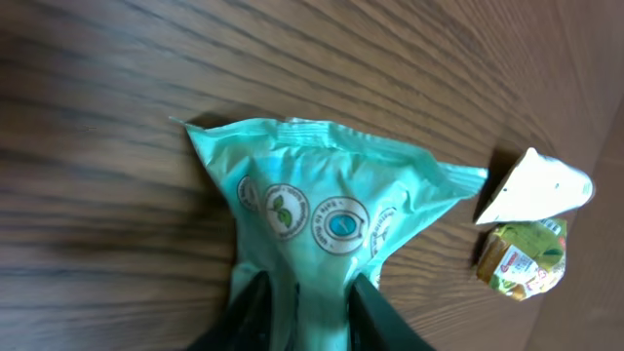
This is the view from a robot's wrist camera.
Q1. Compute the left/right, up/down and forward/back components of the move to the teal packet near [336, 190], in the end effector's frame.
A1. Right by 0.9 centimeters / up by 2.6 centimeters / forward by 1.4 centimeters.

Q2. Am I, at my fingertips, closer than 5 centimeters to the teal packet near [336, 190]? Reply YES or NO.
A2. YES.

